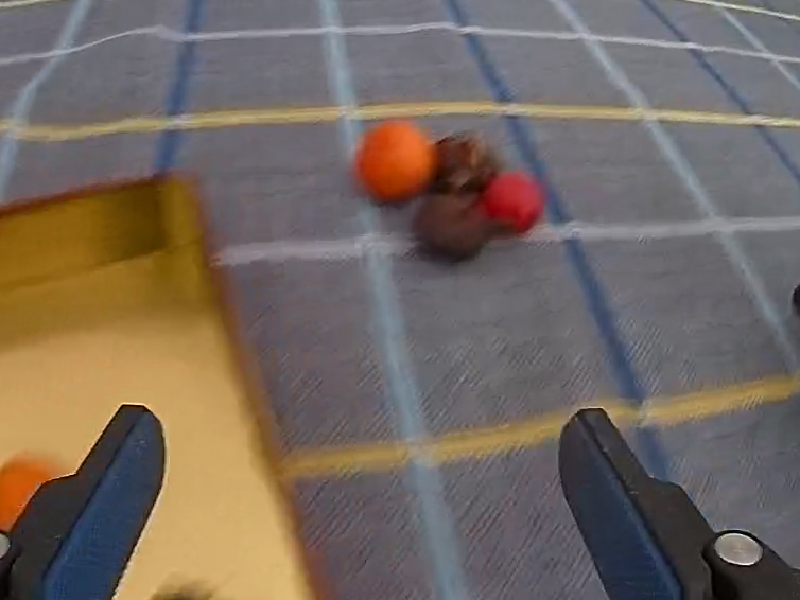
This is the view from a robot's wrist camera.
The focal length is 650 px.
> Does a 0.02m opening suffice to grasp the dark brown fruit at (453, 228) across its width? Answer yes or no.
no
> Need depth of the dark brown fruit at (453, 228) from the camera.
Close to 0.299m.
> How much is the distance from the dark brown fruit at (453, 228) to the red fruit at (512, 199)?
Straight line: 0.035m.
